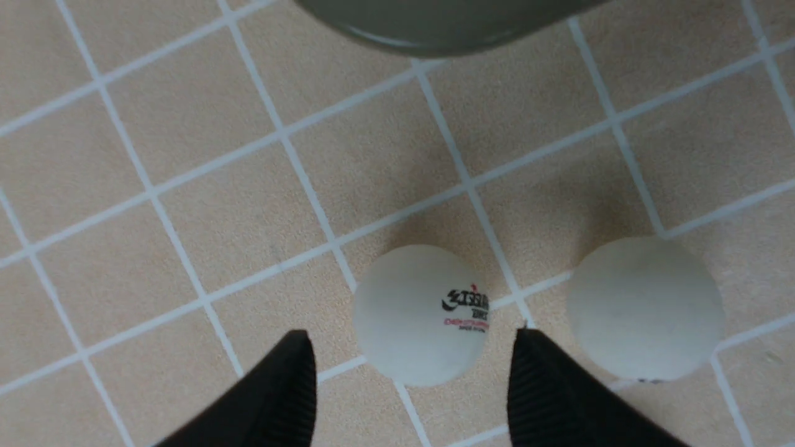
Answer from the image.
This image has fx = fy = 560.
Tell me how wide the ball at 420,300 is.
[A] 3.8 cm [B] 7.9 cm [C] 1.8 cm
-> A
